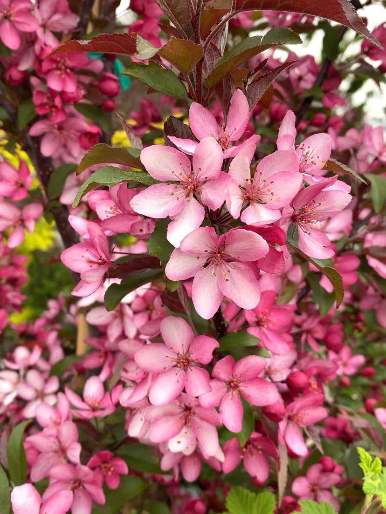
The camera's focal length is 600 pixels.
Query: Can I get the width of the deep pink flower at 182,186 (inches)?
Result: 1.8
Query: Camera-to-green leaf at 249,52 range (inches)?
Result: 12.0
